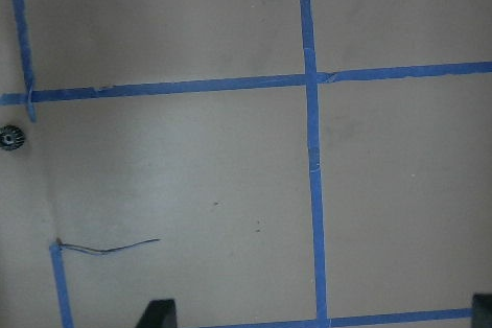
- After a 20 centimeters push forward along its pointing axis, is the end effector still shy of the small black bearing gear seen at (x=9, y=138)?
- yes
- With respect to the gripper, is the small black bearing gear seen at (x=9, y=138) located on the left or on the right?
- left
